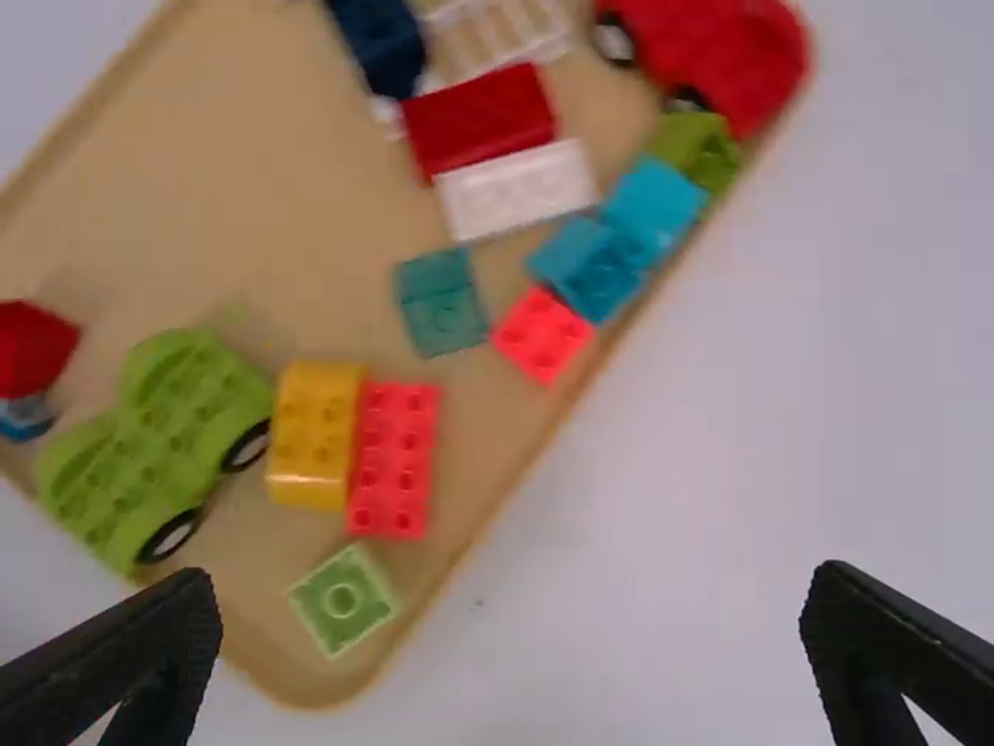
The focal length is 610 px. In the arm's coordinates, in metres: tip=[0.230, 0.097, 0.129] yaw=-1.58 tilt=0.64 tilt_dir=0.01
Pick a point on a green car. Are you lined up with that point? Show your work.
Green car: at (156, 449)
Going straight down, the gripper lands at: (519, 531)
Gap right in the image: about -0.146 m
Gap up in the image: about 0.033 m
Image right, in the arm's axes = (cos(yaw), sin(yaw)) = (cos(-1.58), sin(-1.58)) = (-0.009, -1.000)
Image up, in the arm's axes = (-sin(yaw), cos(yaw)) = (1.000, -0.009)
Move = gap right * image right + gap up * image up = -0.146 * (-0.009, -1.000) + 0.033 * (1.000, -0.009) = (0.034, 0.146) m
Goal = tip + move = (0.230, 0.097) + (0.034, 0.146) = (0.264, 0.243) m
Length of the move = sqrt(0.034^2 + 0.146^2) = 0.150 m
Lined up (within 0.02 m)? 0.150 >= 0.02, so no
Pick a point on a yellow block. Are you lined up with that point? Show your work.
Yellow block: at (316, 437)
Going straight down, the gripper lands at: (519, 531)
Gap right in the image: about -0.082 m
Gap up in the image: about 0.038 m
Image right, in the arm's axes = (cos(yaw), sin(yaw)) = (cos(-1.58), sin(-1.58)) = (-0.009, -1.000)
Image up, in the arm's axes = (-sin(yaw), cos(yaw)) = (1.000, -0.009)
Move = gap right * image right + gap up * image up = -0.082 * (-0.009, -1.000) + 0.038 * (1.000, -0.009) = (0.039, 0.082) m
Goal = tip + move = (0.230, 0.097) + (0.039, 0.082) = (0.269, 0.179) m
Length of the move = sqrt(0.039^2 + 0.082^2) = 0.091 m
Lined up (within 0.02 m)? 0.091 >= 0.02, so no
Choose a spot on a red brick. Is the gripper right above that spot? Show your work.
Red brick: at (393, 467)
Going straight down, the gripper lands at: (519, 531)
Gap right in the image: about -0.052 m
Gap up in the image: about 0.027 m
Image right, in the arm's axes = (cos(yaw), sin(yaw)) = (cos(-1.58), sin(-1.58)) = (-0.009, -1.000)
Image up, in the arm's axes = (-sin(yaw), cos(yaw)) = (1.000, -0.009)
Move = gap right * image right + gap up * image up = -0.052 * (-0.009, -1.000) + 0.027 * (1.000, -0.009) = (0.027, 0.052) m
Goal = tip + move = (0.230, 0.097) + (0.027, 0.052) = (0.257, 0.149) m
Length of the move = sqrt(0.027^2 + 0.052^2) = 0.059 m
Lined up (within 0.02 m)? 0.059 >= 0.02, so no
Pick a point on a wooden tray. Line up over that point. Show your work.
Wooden tray: at (295, 171)
Going straight down, the gripper lands at: (519, 531)
Gap right in the image: about -0.104 m
Gap up in the image: about 0.164 m
Image right, in the arm's axes = (cos(yaw), sin(yaw)) = (cos(-1.58), sin(-1.58)) = (-0.009, -1.000)
Image up, in the arm's axes = (-sin(yaw), cos(yaw)) = (1.000, -0.009)
Move = gap right * image right + gap up * image up = -0.104 * (-0.009, -1.000) + 0.164 * (1.000, -0.009) = (0.165, 0.103) m
Goal = tip + move = (0.230, 0.097) + (0.165, 0.103) = (0.395, 0.200) m
Length of the move = sqrt(0.165^2 + 0.103^2) = 0.195 m
Lined up before moving (within 0.02 m)? 0.195 >= 0.02, so no
